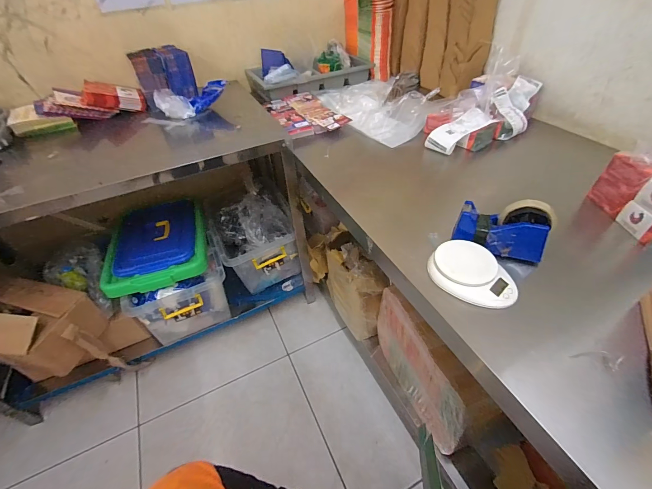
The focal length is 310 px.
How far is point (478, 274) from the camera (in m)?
0.535
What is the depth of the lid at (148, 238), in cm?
125.7
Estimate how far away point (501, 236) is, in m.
0.552
